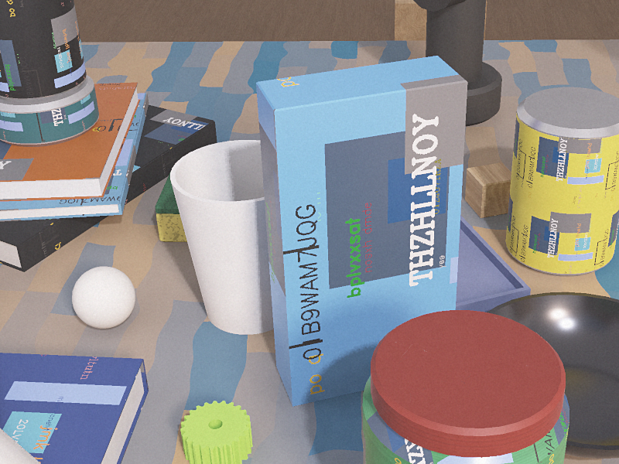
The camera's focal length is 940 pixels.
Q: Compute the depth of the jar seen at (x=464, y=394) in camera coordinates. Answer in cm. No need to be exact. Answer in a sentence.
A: The depth is 37 centimeters.
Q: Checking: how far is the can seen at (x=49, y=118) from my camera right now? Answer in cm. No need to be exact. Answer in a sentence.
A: I'd estimate 72 centimeters.
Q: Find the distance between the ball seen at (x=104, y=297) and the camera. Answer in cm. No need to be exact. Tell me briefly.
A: 59 centimeters or so.
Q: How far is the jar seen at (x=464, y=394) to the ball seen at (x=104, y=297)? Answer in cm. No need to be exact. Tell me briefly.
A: About 29 centimeters, straight-line.
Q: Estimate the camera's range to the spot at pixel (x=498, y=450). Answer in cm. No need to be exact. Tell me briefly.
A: About 36 centimeters from the camera.
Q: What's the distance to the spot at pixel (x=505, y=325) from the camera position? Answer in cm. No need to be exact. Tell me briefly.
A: Somewhere near 40 centimeters.
